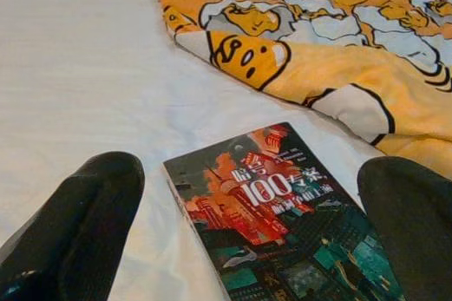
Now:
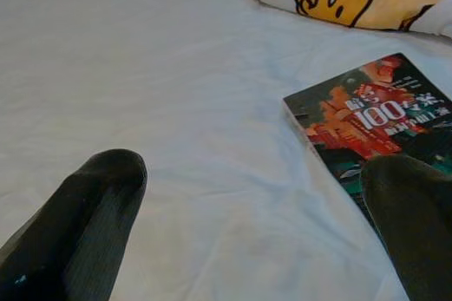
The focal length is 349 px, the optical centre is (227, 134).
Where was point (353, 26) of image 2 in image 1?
[261, 90]
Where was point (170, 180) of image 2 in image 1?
[6, 229]
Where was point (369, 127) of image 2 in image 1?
[255, 203]
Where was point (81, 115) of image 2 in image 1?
out of view
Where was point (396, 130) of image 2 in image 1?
[283, 208]
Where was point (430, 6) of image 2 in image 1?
[332, 90]
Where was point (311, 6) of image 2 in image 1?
[224, 60]
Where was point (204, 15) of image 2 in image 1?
[114, 40]
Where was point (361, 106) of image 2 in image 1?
[248, 178]
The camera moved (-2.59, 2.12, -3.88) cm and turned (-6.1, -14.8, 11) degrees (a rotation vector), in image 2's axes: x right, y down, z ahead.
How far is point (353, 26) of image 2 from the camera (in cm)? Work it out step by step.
In image 1: (261, 90)
Lens distortion: small
Without the rotation = (261, 90) rotated by (6.1, 14.8, -11) degrees = (344, 33)
Disparity in x = 344 - 353 = -9 px, too small to triangulate
Depth by eye: about 46.2 cm
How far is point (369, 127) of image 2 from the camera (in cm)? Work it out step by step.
In image 1: (255, 203)
Lens distortion: small
Without the rotation = (255, 203) rotated by (6.1, 14.8, -11) degrees = (358, 152)
Disparity in y = 152 - 127 = 25 px
Pixels from centre = 152 - 134 = 18 px
Depth = (focal length * move down - pixels from centre * move ahead) / disparity = (349 * 2.12 - 18 * (-3.88)) / 25 = (739.88 - (-69.84)) / 25 = 809.72 / 25 = 32.4 cm
